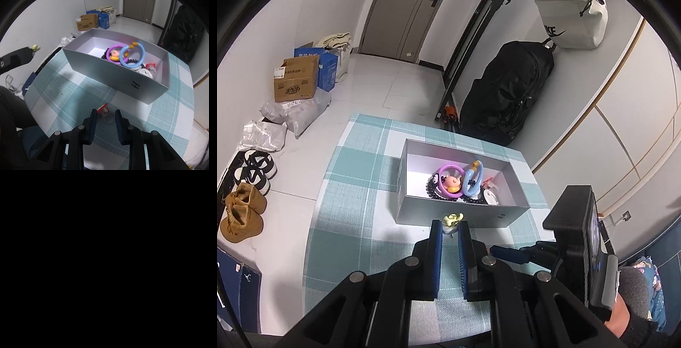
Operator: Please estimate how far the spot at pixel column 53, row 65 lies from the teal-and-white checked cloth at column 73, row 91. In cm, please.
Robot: about 11.7 cm
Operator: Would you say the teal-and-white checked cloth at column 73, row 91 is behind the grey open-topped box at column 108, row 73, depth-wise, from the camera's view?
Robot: yes
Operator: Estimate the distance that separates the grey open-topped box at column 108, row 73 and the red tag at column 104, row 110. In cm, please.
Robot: about 5.6 cm
